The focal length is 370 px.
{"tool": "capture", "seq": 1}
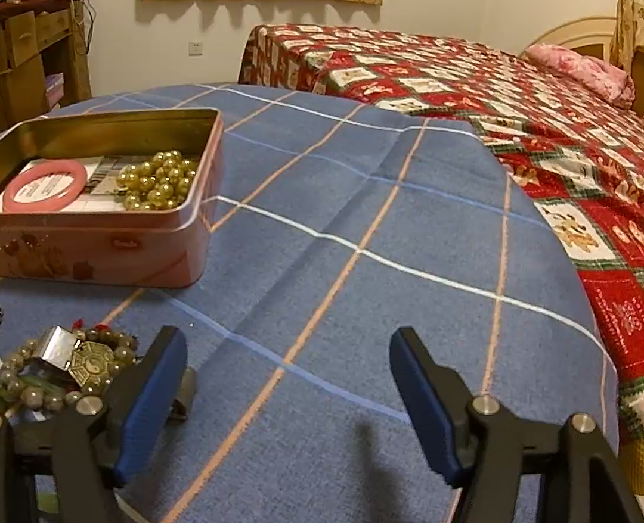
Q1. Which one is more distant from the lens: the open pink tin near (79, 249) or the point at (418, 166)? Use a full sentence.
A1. Of the pair the open pink tin near (79, 249) and the point at (418, 166), the one farther out is the point at (418, 166).

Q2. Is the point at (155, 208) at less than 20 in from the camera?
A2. Yes

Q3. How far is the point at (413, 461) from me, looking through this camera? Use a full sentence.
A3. The range from the camera to the point at (413, 461) is 5.0 in.

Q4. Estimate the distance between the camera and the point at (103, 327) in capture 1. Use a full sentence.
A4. The distance between the lens and the point at (103, 327) in capture 1 is 6.1 in.

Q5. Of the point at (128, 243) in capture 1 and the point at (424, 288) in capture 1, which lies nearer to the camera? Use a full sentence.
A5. Measured from the camera, the closer of the point at (128, 243) in capture 1 and the point at (424, 288) in capture 1 is the point at (128, 243) in capture 1.

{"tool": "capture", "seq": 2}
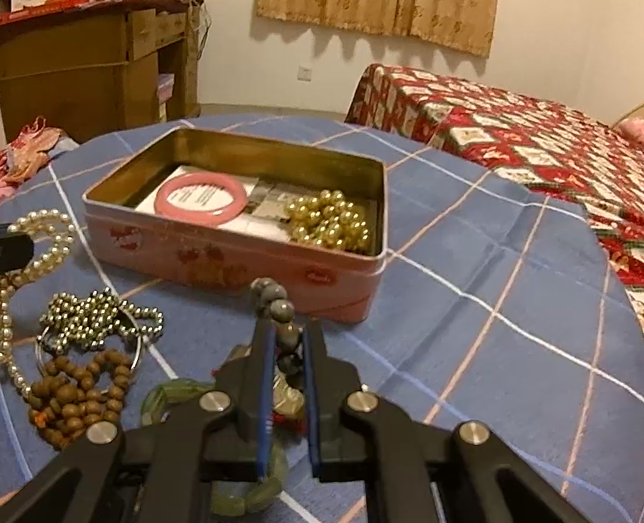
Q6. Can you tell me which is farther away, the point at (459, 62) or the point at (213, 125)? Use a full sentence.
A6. Ranking the point at (459, 62) and the point at (213, 125) by depth, the farther comes out as the point at (459, 62).

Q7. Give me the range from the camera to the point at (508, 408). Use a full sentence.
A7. Looking through the camera, the point at (508, 408) is about 7.0 in away.

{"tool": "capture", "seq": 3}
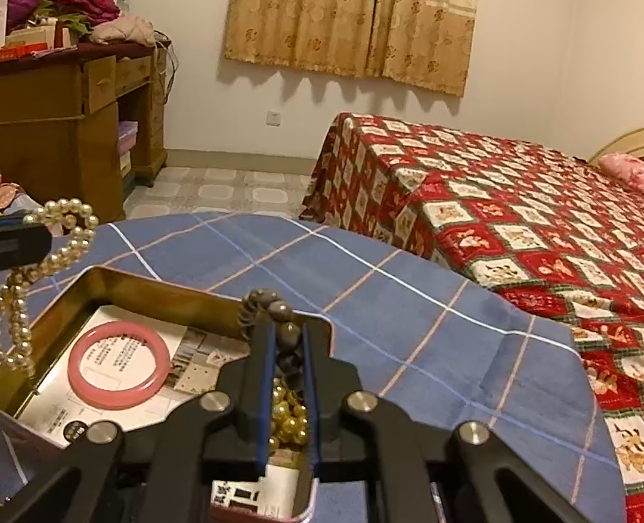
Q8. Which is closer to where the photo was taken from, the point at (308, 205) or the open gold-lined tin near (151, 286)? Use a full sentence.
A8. In the depth comparison of the point at (308, 205) and the open gold-lined tin near (151, 286), the closer one is the open gold-lined tin near (151, 286).

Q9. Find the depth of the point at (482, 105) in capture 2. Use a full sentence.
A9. The photo places the point at (482, 105) in capture 2 at a depth of 35.7 in.

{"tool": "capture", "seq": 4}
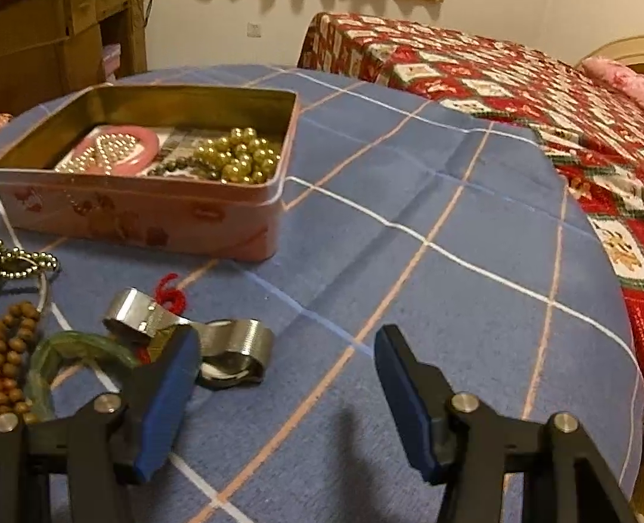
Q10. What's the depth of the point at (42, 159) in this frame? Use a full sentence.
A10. Along the camera's viewing axis, the point at (42, 159) is 8.6 in out.

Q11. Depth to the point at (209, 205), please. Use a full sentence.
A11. The z-distance from the camera to the point at (209, 205) is 6.9 in.

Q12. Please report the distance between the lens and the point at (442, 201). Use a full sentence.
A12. The camera sees the point at (442, 201) at a depth of 10.4 in.

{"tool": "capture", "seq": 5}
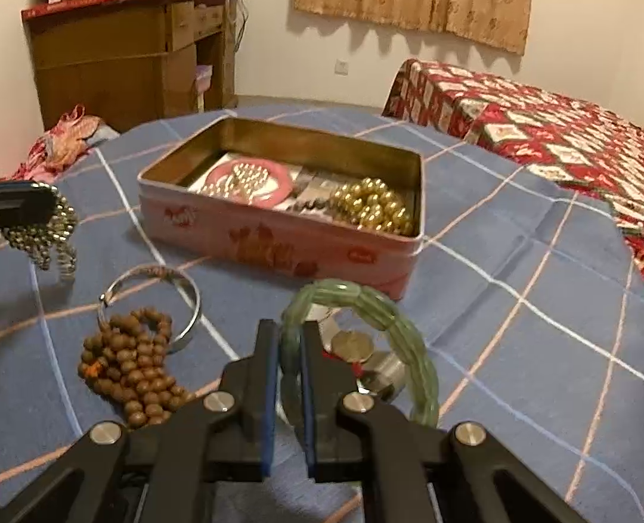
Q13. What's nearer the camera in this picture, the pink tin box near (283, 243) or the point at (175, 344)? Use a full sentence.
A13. Of the pink tin box near (283, 243) and the point at (175, 344), the one in front from the camera's view is the point at (175, 344).

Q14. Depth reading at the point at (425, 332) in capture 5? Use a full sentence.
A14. The photo places the point at (425, 332) in capture 5 at a depth of 8.6 in.

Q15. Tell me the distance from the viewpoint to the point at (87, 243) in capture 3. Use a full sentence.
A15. Seen from the camera, the point at (87, 243) in capture 3 lies at a depth of 6.1 in.

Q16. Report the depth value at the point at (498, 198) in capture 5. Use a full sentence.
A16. The point at (498, 198) in capture 5 lies at roughly 14.4 in from the camera.

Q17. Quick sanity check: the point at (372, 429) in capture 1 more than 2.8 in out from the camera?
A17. Yes

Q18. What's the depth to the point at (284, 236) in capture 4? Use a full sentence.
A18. Measured from the camera, the point at (284, 236) in capture 4 is 8.6 in away.

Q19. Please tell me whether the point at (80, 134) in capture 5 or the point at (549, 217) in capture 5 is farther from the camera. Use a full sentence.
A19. In terms of distance to the camera, between the point at (80, 134) in capture 5 and the point at (549, 217) in capture 5 the larger belongs to the point at (80, 134) in capture 5.

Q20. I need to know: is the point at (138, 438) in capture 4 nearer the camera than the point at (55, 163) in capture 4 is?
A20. Yes

